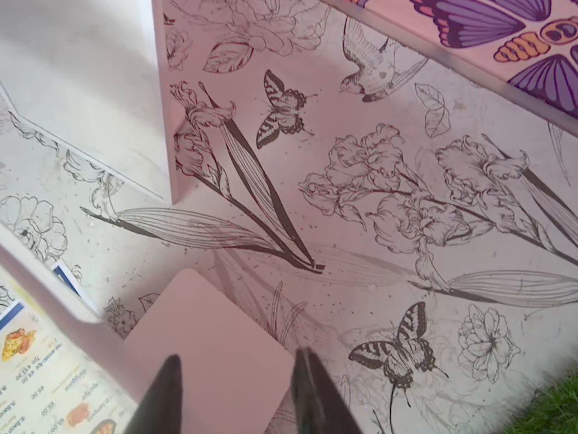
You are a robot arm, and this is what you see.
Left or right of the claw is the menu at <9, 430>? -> left
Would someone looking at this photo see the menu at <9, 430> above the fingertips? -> no
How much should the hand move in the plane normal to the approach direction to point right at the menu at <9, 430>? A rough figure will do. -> left by 9 in, down by 12 in
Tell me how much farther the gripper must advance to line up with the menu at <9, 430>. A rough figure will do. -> 6 in
